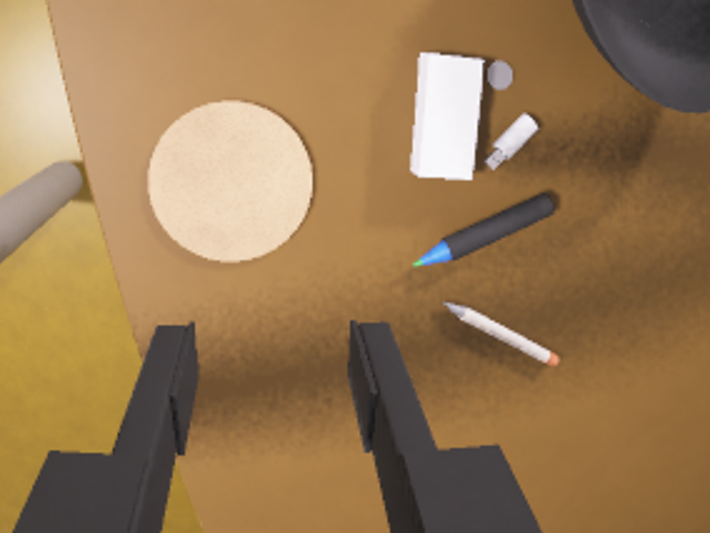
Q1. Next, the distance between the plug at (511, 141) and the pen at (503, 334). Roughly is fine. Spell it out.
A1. fourteen centimetres

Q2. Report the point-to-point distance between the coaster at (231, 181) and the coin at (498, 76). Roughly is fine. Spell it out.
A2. eighteen centimetres

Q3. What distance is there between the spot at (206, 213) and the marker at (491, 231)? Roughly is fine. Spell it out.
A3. eighteen centimetres

